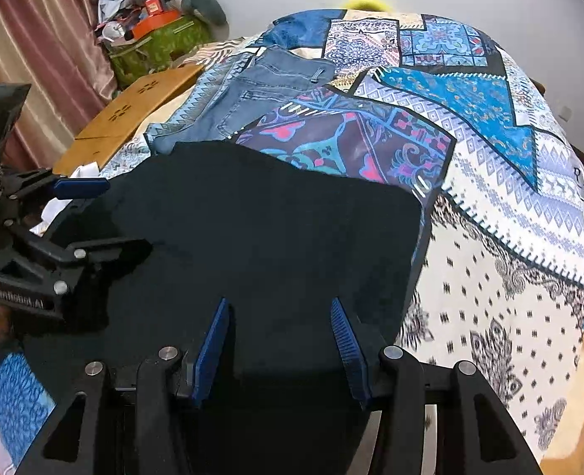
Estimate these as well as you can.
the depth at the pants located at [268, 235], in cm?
14.3 cm.
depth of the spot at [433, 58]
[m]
0.374 m.
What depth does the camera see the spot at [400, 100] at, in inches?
9.2 in.
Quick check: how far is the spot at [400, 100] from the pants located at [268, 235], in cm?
21.6 cm.
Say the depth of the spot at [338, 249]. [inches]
5.3 in.
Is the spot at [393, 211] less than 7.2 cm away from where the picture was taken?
No.
